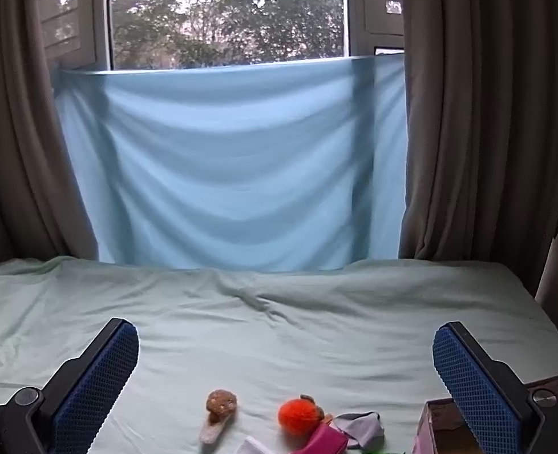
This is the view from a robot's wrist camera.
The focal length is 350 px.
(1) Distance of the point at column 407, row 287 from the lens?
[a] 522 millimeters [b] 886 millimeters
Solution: b
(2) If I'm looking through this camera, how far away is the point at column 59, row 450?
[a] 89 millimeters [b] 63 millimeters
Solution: b
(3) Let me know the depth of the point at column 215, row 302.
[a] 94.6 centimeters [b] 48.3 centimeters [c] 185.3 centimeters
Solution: a
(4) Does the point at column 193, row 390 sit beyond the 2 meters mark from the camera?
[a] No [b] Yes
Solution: a
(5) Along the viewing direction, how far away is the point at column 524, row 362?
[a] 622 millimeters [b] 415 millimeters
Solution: a
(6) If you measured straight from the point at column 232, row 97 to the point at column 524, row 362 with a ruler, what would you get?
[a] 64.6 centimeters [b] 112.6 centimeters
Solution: b
